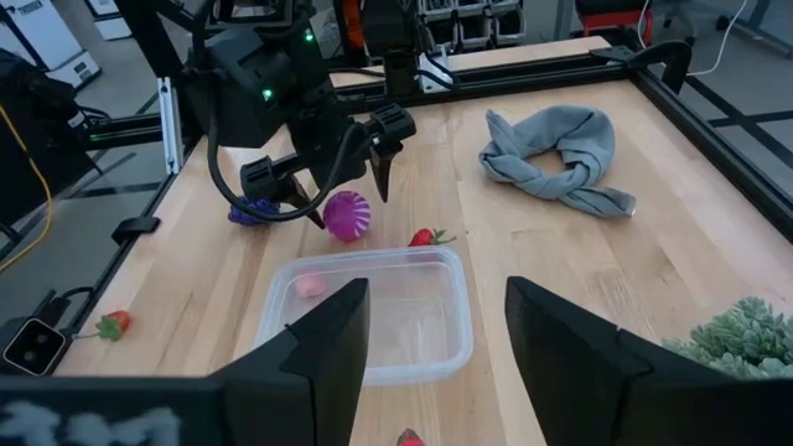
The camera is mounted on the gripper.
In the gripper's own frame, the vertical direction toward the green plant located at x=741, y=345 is down.
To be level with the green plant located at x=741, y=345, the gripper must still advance 80 mm.
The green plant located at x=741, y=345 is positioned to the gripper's right.
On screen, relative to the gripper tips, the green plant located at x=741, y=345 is lower.
